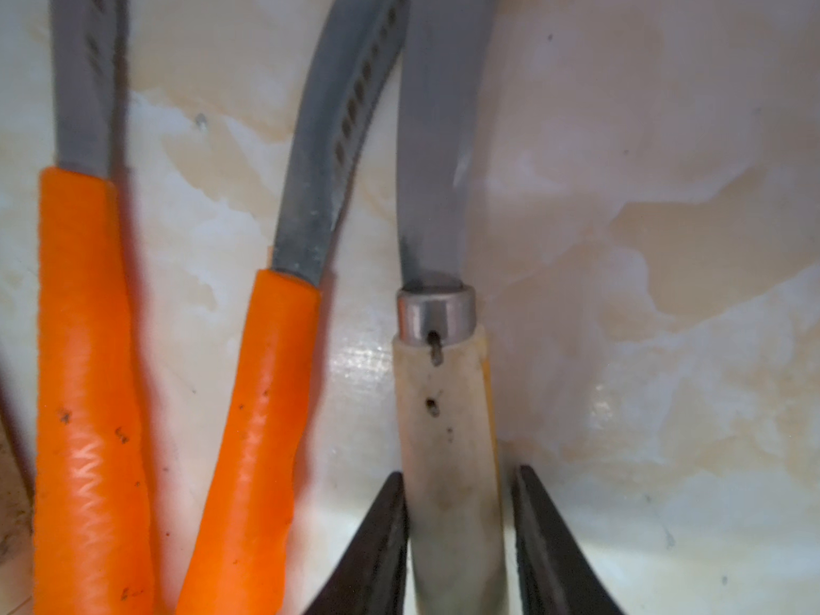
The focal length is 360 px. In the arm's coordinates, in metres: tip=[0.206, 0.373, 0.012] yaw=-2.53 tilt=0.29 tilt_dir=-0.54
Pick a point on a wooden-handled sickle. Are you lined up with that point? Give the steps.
Wooden-handled sickle: pixel (443, 423)
Going straight down, the gripper lands at: (464, 493)
Error right in the image ≈ -0.003 m
Error up in the image ≈ 0.027 m
Image right, in the arm's axes = (cos(yaw), sin(yaw)) = (cos(-2.53), sin(-2.53)) = (-0.819, -0.574)
Image up, in the arm's axes = (-sin(yaw), cos(yaw)) = (0.574, -0.819)
Move = error right × image right + error up × image up = -0.003 × (-0.819, -0.574) + 0.027 × (0.574, -0.819) = (0.018, -0.020) m
Goal = tip + move = (0.206, 0.373) + (0.018, -0.020) = (0.224, 0.353) m
Length of the move = √(0.018² + (-0.020)²) = 0.027 m
Lined up (within 0.02 m)? 0.027 ≥ 0.02, so no
